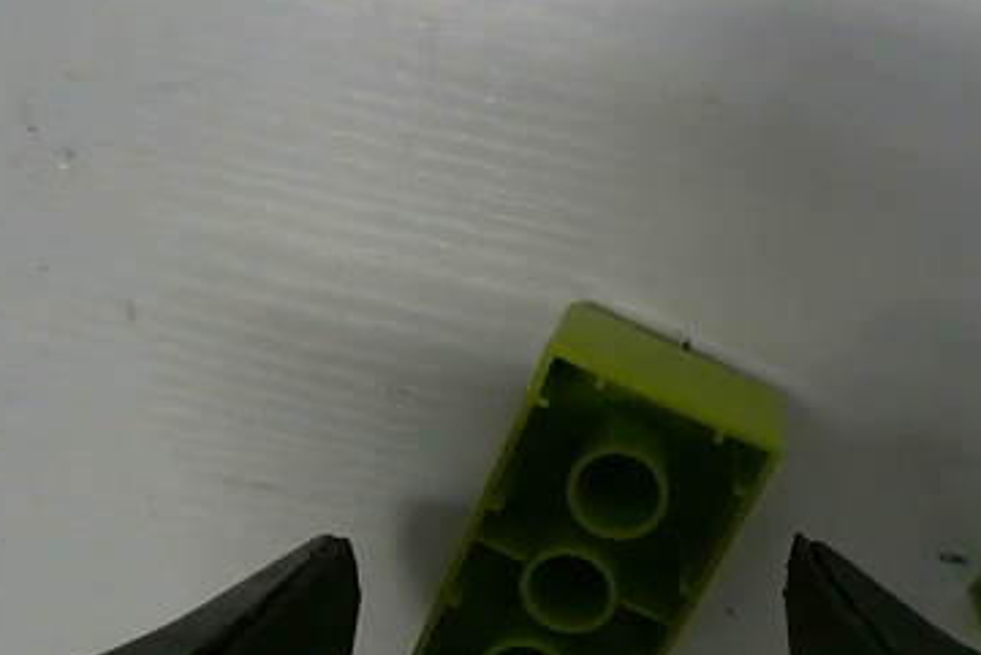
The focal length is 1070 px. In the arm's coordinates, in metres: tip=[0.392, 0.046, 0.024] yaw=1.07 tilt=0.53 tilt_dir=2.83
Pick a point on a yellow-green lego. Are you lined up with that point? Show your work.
Yellow-green lego: at (642, 449)
Spot straight below the gripper: (570, 564)
Gap right in the image: about 0.011 m
Gap up in the image: about 0.022 m
Image right, in the arm's axes = (cos(yaw), sin(yaw)) = (cos(1.07), sin(1.07)) = (0.480, 0.877)
Image up, in the arm's axes = (-sin(yaw), cos(yaw)) = (-0.877, 0.480)
Move = gap right * image right + gap up * image up = 0.011 * (0.480, 0.877) + 0.022 * (-0.877, 0.480) = (-0.014, 0.020) m
New position = tip + move = (0.392, 0.046) + (-0.014, 0.020) = (0.378, 0.066) m
Distance to move = sqrt((-0.014)^2 + 0.020^2) = 0.024 m
Lined up (within 0.02 m)? 0.024 >= 0.02, so no
